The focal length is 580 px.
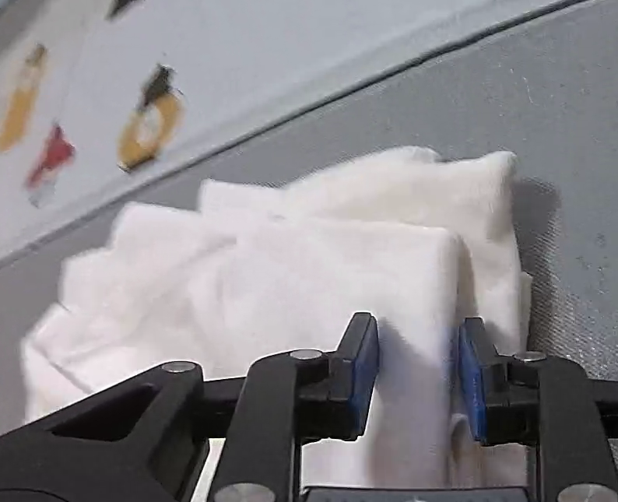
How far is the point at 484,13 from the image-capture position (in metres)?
0.23

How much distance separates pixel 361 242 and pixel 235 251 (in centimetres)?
4.5

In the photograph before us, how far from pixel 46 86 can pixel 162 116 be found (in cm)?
23.6

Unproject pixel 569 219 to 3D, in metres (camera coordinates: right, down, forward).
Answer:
(0.087, -0.010, 0.182)

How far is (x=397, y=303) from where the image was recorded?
0.15 m

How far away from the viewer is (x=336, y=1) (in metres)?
0.29

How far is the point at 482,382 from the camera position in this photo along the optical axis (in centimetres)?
9.6

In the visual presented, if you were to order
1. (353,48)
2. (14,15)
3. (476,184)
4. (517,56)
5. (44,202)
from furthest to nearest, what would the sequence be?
(14,15)
(44,202)
(353,48)
(517,56)
(476,184)

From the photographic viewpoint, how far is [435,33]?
0.795 feet

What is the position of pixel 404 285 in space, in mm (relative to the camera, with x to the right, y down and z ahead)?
(24, 9, 150)

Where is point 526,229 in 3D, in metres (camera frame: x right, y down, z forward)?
(0.074, -0.007, 0.191)

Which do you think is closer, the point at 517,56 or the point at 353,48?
the point at 517,56

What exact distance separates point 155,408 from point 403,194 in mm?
104

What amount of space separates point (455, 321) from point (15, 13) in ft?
2.62

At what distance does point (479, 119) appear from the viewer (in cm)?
21.5

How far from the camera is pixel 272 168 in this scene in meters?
0.28

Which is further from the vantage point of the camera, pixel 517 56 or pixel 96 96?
pixel 96 96

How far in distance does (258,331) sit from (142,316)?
0.181ft

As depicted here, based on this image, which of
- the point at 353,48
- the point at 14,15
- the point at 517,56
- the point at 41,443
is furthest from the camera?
the point at 14,15

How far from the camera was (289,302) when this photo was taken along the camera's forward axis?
0.17m

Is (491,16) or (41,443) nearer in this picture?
(41,443)

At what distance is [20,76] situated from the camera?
22.44 inches

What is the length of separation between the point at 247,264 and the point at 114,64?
319 millimetres
